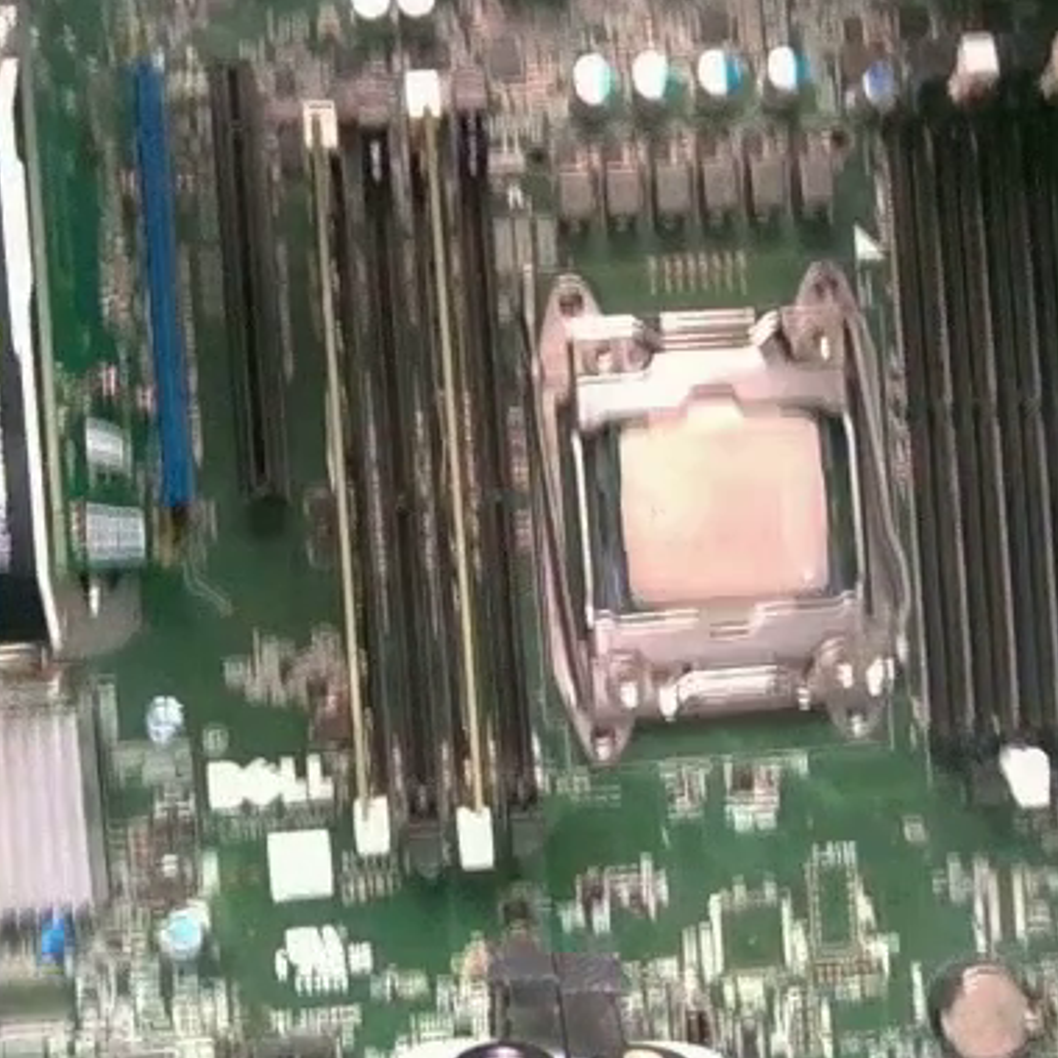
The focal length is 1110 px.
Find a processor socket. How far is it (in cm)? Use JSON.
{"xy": [719, 549], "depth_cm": 23.3}
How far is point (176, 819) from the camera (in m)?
0.236
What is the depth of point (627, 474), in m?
0.232
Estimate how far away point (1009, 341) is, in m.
0.239
